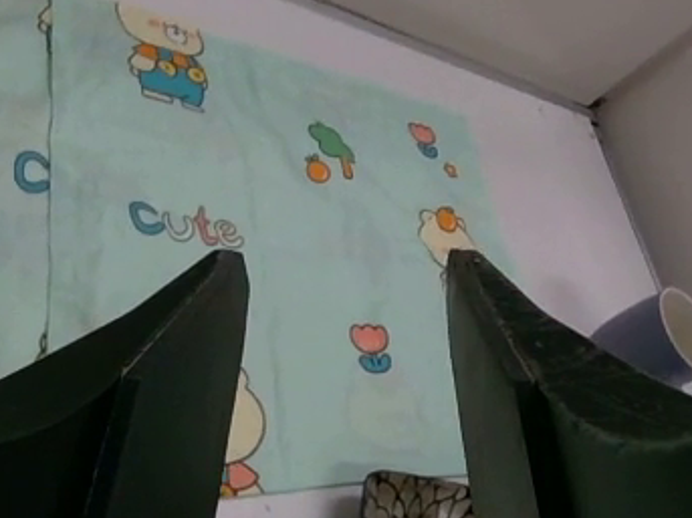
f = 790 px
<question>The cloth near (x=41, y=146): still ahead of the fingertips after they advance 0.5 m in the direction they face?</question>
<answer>no</answer>
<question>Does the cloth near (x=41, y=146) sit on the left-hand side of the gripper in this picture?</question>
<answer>yes</answer>
